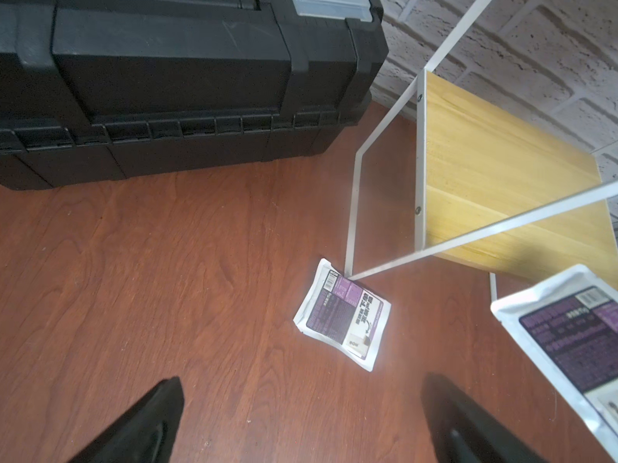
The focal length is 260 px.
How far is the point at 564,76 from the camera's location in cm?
40.7

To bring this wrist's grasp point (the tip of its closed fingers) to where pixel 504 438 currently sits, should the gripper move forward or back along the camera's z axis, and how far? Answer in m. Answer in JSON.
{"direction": "back", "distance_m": 0.031}

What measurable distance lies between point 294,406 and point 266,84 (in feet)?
1.09

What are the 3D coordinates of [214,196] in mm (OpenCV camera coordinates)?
(-126, -43, 346)

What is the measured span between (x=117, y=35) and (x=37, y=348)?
283 millimetres

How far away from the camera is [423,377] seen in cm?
37.3

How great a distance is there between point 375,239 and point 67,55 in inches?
14.72

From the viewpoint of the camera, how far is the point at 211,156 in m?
0.32

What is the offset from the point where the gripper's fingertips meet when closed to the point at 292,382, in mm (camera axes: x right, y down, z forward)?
(-20, 121, 222)

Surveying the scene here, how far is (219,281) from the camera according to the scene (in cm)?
31.9

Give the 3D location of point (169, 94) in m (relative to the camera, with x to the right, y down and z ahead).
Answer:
(-0.118, -0.108, 0.221)

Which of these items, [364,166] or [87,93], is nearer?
[87,93]

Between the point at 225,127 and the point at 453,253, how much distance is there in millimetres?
246

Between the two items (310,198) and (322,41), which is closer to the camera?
(322,41)

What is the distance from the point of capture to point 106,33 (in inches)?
6.97

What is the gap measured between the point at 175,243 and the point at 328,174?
0.777 ft

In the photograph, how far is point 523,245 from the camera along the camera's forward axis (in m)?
0.27

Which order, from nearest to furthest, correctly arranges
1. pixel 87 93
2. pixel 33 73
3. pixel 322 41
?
1. pixel 33 73
2. pixel 87 93
3. pixel 322 41

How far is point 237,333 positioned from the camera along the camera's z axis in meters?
0.31

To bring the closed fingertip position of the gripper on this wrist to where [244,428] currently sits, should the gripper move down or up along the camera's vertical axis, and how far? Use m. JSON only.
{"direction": "down", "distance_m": 0.156}

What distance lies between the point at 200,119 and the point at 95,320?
8.93 inches

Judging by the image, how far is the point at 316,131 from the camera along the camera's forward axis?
32.7cm

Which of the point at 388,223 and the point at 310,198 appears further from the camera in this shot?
the point at 388,223

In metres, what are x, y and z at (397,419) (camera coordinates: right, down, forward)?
(0.118, 0.237, 0.345)

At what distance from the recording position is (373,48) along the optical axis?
261 mm

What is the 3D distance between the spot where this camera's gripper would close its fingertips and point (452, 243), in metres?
0.16

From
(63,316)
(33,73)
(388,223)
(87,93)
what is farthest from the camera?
(388,223)
